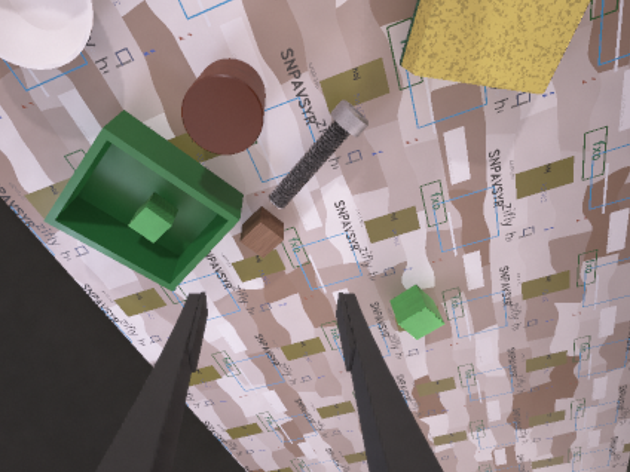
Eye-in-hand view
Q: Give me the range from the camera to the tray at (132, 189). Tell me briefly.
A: About 343 millimeters from the camera.
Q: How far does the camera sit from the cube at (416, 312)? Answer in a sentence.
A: The cube at (416, 312) sits about 428 millimeters away.
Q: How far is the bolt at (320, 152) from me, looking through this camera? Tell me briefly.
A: 321 millimeters.
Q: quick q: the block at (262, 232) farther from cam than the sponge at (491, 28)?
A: Yes.
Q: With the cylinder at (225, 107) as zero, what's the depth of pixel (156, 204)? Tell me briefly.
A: By about 89 millimeters.
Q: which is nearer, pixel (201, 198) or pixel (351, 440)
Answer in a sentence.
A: Pixel (201, 198) is closer to the camera.
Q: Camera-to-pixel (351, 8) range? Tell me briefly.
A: Estimated at 277 millimeters.
